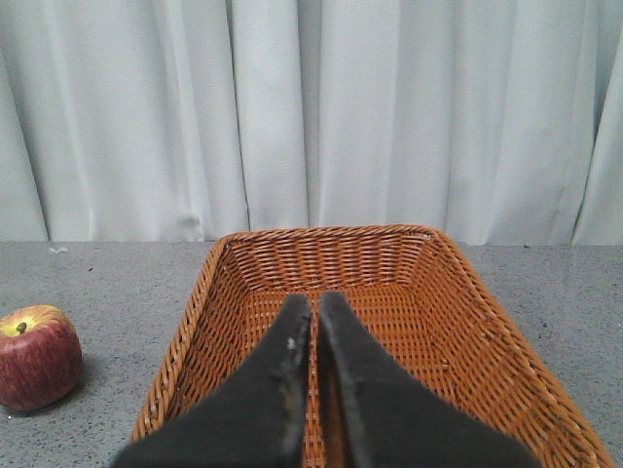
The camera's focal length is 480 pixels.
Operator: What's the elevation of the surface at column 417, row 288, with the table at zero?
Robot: 0.023 meters
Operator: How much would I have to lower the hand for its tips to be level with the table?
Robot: 0.192 meters
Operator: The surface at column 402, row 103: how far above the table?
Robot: 0.186 meters
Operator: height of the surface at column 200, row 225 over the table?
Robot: 0.026 meters
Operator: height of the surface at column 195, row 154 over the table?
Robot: 0.126 meters
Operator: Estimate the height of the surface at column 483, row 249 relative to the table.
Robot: 0.000 meters
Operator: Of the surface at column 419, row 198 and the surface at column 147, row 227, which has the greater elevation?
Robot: The surface at column 419, row 198
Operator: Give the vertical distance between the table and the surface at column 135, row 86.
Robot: 0.208 meters
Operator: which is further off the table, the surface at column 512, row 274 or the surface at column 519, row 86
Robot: The surface at column 519, row 86
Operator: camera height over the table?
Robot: 0.263 meters
